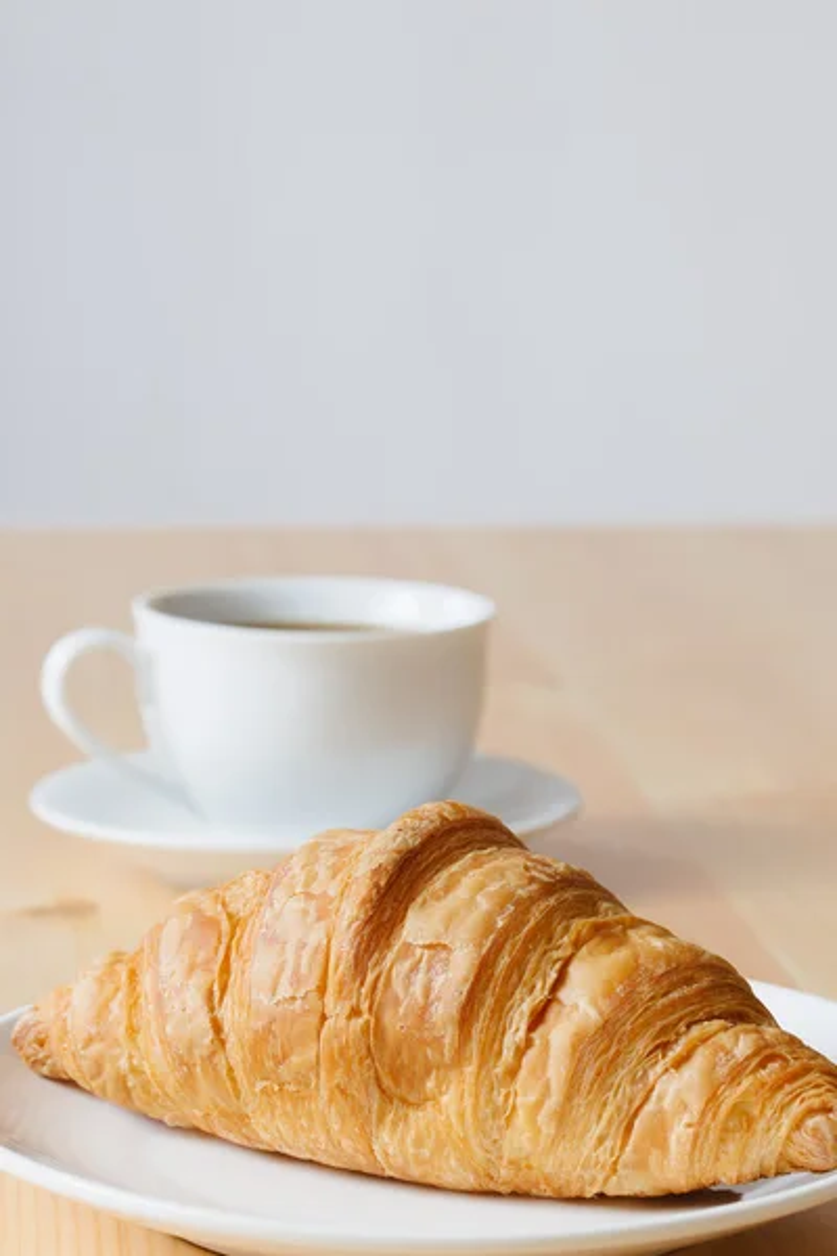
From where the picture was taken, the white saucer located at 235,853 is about 80 centimetres away.
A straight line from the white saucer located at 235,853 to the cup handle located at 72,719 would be 9 centimetres long.
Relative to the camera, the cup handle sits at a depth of 87 centimetres.
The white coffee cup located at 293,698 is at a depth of 83 centimetres.
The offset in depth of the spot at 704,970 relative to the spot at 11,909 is -19 centimetres.
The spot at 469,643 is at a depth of 85 centimetres.
